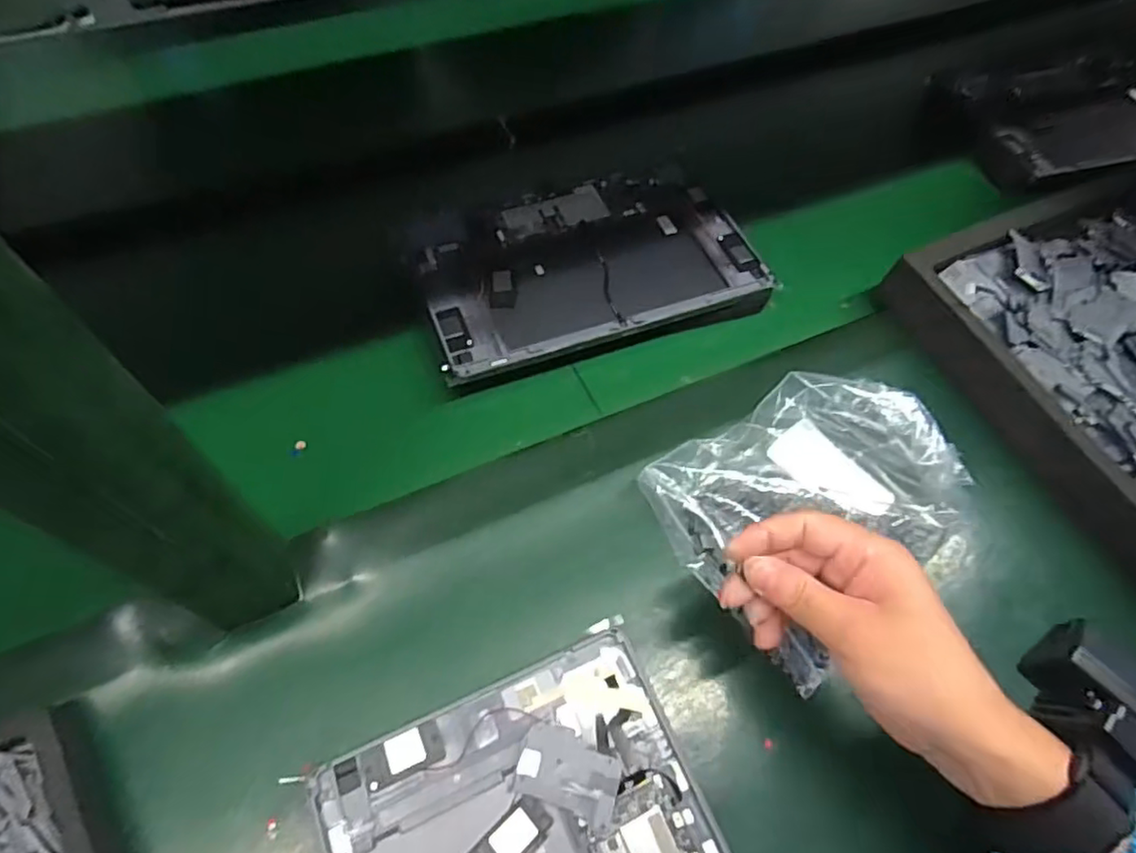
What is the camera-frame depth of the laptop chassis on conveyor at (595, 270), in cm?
48.2
